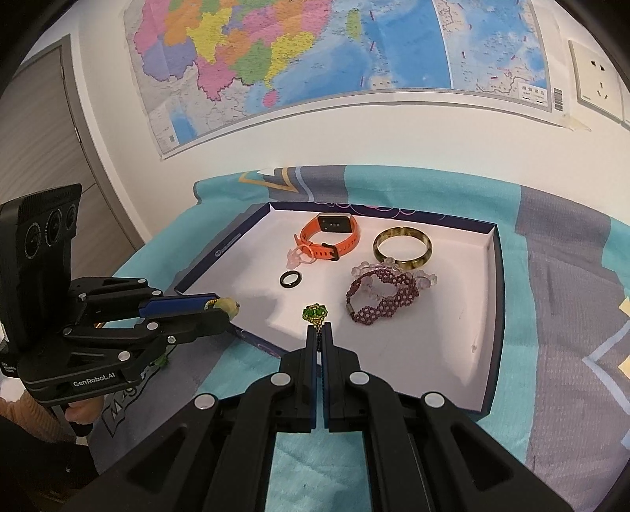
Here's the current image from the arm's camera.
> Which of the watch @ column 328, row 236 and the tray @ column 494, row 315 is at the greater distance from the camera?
the watch
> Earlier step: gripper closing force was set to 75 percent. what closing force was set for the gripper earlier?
75 percent
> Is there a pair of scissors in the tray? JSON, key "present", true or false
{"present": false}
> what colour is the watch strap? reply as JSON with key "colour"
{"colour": "orange"}
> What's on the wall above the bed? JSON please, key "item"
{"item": "map"}
